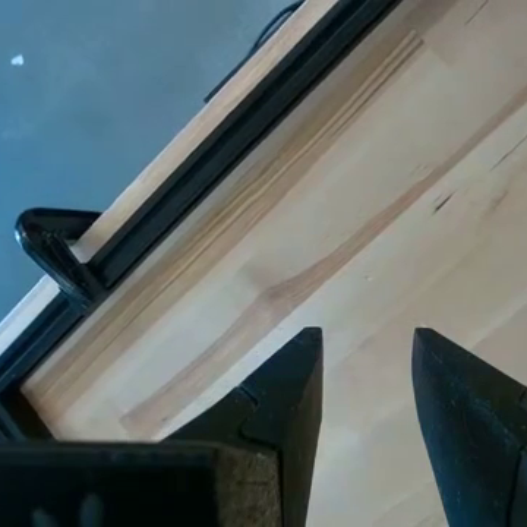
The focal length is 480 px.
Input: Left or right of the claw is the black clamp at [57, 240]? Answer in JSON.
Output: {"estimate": "left"}
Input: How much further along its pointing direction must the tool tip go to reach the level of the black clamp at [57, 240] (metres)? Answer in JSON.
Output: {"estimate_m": 0.203}
